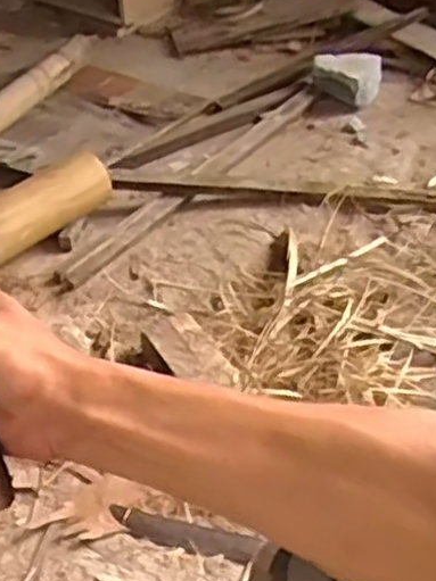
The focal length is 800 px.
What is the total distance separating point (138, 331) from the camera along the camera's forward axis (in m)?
1.15

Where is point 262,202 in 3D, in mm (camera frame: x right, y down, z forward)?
(73, -144, 1363)

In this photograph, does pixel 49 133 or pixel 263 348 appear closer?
pixel 263 348

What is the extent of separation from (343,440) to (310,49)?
5.030 ft

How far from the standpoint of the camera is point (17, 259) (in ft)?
4.15

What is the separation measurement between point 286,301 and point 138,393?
795mm

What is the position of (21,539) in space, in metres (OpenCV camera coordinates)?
(-0.236, 0.298, 0.933)

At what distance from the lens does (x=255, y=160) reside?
146.5 centimetres

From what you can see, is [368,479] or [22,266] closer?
[368,479]

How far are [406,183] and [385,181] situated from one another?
4.2cm

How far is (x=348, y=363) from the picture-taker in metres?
1.08

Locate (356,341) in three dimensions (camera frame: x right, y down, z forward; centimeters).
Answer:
(19.0, 7.2, 111.0)

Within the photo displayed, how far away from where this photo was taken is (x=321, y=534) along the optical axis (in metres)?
0.36

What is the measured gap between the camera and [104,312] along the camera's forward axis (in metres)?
1.20

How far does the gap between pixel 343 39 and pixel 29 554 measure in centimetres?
130.4

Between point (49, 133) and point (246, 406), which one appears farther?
point (49, 133)

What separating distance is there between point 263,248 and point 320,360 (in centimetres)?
27.9

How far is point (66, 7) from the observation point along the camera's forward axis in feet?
6.61

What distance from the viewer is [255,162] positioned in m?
1.46

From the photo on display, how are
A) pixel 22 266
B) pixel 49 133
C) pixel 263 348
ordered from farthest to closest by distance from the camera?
pixel 49 133
pixel 22 266
pixel 263 348

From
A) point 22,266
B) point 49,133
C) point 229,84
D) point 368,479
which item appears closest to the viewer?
point 368,479

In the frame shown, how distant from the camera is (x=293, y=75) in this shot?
1614 millimetres

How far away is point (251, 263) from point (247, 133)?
350 millimetres
